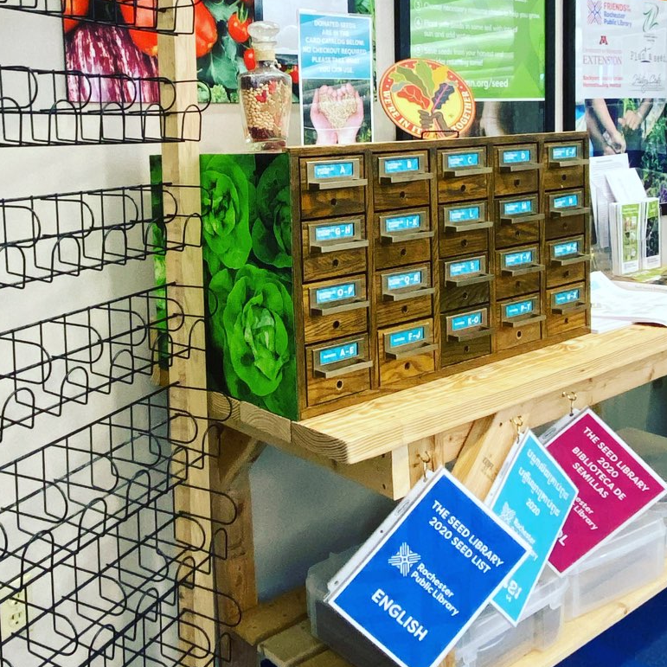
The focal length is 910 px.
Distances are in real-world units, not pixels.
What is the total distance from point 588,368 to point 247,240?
2.16 feet

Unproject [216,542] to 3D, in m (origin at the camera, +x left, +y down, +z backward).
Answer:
(0.23, 0.40, -1.74)

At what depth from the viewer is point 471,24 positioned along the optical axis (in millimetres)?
2240

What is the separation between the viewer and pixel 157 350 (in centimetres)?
165

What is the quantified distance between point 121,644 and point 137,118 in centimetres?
95

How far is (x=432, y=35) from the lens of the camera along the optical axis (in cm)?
213

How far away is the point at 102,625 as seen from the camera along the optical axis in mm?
1444

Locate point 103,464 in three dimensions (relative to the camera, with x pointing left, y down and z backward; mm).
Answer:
(428, 241, -1672)

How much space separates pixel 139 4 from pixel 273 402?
668mm

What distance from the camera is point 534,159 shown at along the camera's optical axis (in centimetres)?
166

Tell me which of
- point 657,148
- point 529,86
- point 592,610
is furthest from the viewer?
point 657,148

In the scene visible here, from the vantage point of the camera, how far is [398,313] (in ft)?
4.76

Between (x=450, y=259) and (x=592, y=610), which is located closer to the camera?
(x=450, y=259)

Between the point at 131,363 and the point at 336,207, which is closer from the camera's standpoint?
the point at 336,207

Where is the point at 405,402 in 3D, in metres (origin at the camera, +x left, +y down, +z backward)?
(-0.10, 0.10, -1.40)

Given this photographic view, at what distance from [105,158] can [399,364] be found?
0.64 m

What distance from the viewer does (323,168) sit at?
4.25 feet

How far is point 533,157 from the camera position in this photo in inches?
65.5

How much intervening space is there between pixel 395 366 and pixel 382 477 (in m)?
0.20

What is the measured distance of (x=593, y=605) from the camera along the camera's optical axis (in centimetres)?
189

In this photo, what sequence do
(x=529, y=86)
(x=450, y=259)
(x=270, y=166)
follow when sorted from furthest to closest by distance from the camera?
1. (x=529, y=86)
2. (x=450, y=259)
3. (x=270, y=166)

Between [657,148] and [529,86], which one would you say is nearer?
[529,86]

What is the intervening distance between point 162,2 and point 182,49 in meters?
0.14
